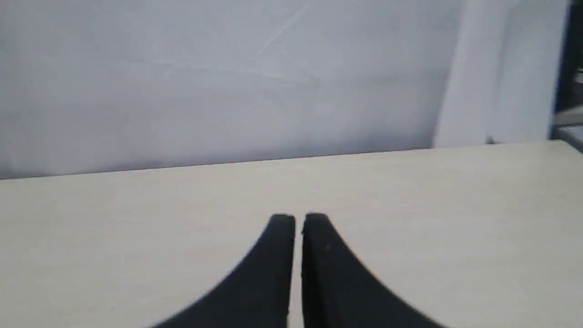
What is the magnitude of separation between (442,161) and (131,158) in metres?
0.574

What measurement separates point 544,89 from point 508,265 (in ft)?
1.271

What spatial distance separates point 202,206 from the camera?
63.8 cm

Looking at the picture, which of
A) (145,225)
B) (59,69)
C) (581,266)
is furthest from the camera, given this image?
(59,69)

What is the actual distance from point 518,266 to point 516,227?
0.275ft

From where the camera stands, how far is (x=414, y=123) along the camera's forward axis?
74.8cm

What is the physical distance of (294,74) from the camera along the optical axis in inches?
27.70

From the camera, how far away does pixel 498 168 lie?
0.708 metres

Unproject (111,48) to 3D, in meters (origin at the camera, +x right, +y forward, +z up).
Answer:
(-0.297, 0.677, 0.174)

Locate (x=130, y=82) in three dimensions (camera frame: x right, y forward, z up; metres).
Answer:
(-0.276, 0.703, 0.123)

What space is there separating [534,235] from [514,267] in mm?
82

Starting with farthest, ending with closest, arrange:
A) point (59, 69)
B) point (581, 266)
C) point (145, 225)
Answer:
point (59, 69) → point (145, 225) → point (581, 266)

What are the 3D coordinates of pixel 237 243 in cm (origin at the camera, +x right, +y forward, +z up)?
(-7.3, 54.6, -12.0)

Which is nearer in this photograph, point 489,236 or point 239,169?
point 489,236

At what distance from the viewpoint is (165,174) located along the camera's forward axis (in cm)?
74.2

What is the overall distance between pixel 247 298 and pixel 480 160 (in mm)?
754

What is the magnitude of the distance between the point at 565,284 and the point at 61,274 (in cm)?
59.1

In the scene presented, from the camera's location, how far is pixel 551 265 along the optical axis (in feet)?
1.580

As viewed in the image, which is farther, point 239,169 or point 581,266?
point 239,169

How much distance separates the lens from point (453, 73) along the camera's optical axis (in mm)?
706

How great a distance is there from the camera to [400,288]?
46.0 cm

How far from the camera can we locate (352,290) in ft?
0.247

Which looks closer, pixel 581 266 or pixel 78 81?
pixel 581 266
